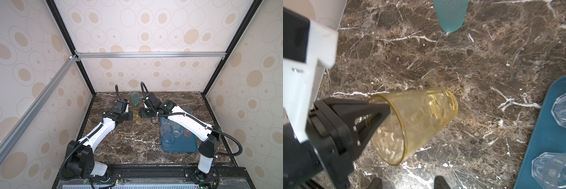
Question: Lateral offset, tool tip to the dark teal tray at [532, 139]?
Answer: 235 millimeters right.

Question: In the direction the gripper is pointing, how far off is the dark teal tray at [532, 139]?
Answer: 137 millimeters.

